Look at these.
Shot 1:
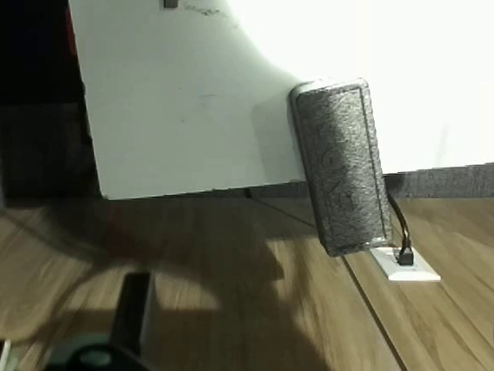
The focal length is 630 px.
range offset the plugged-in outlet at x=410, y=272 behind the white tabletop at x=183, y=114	24.3 inches.
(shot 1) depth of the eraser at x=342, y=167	18.0 inches.
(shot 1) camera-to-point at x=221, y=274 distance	42.1 inches.
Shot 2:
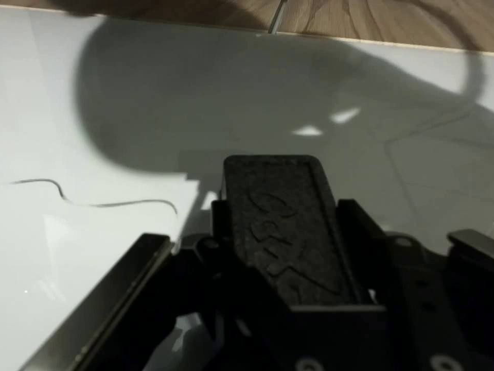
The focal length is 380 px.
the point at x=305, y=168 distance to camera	7.0 inches.
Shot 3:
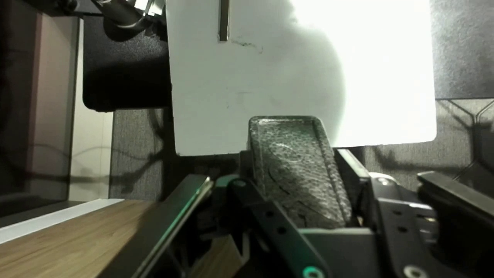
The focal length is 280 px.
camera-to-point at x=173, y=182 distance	56.0 inches.
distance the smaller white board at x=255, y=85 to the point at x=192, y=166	44.2 inches.
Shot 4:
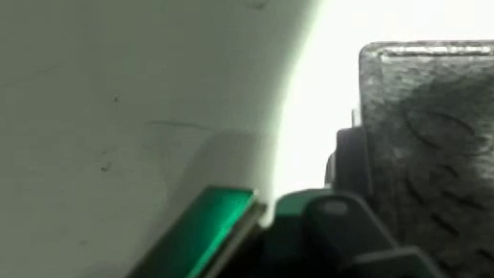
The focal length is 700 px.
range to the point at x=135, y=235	8.9 inches.
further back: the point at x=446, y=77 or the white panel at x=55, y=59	The white panel at x=55, y=59.
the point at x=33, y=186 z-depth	9.1 inches.
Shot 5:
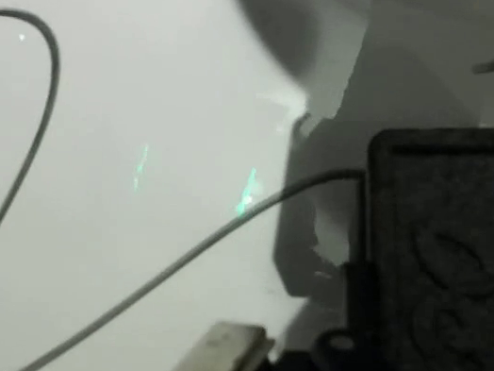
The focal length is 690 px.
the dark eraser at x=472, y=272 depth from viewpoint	5.7 inches.
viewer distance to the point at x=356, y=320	5.1 inches.
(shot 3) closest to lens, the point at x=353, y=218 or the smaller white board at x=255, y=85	The point at x=353, y=218.
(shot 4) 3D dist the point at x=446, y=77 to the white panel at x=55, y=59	5.5 inches.
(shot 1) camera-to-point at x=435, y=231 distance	51.5 inches.
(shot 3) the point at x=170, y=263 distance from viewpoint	3.2 inches.
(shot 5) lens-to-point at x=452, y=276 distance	5.7 inches.
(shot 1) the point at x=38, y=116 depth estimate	58.7 inches.
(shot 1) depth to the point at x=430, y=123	18.6 inches.
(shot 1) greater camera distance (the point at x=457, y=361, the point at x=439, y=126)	The point at x=457, y=361.
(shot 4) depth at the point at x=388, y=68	6.8 inches.
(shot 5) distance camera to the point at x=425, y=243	5.9 inches.
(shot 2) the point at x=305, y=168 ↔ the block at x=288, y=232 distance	1.5 inches.
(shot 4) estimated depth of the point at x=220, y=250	4.4 inches.
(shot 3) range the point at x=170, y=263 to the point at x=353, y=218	3.5 inches.
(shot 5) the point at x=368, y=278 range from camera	5.8 inches.
